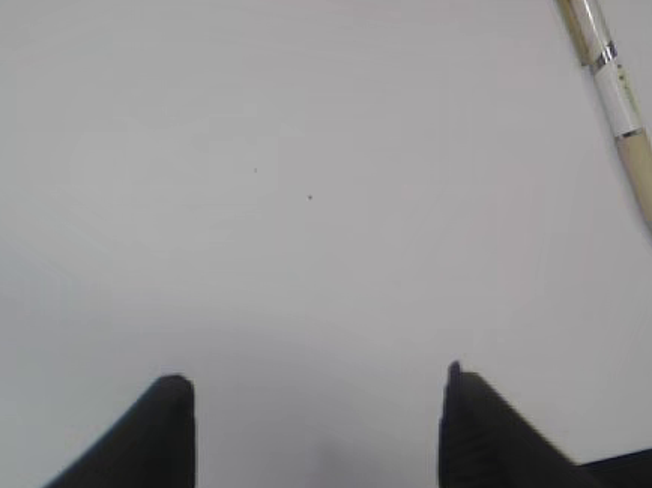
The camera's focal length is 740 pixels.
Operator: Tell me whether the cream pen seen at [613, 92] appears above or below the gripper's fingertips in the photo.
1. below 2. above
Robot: 2
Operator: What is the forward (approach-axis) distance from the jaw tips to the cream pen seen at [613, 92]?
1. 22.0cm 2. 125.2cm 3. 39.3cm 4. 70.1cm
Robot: 1
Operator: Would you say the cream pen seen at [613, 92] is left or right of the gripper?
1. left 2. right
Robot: 2
